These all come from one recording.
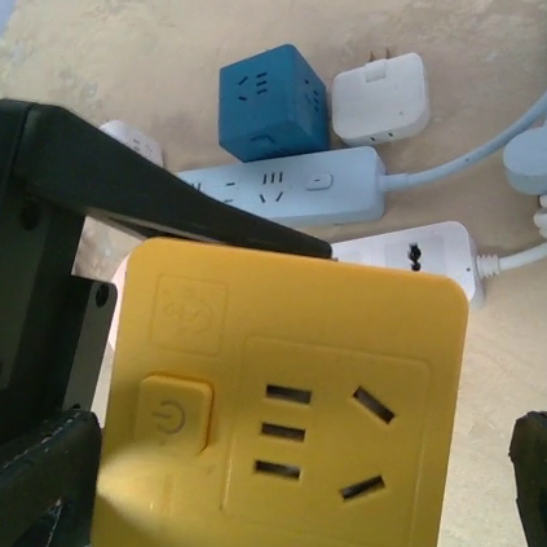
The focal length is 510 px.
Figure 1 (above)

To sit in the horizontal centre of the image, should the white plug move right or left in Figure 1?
Left.

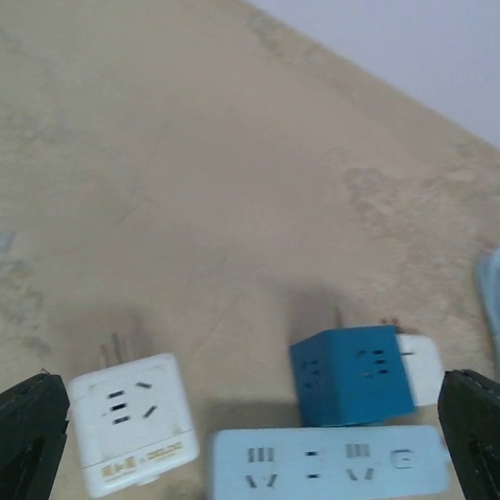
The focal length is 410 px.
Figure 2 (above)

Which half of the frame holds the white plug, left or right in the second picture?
Left.

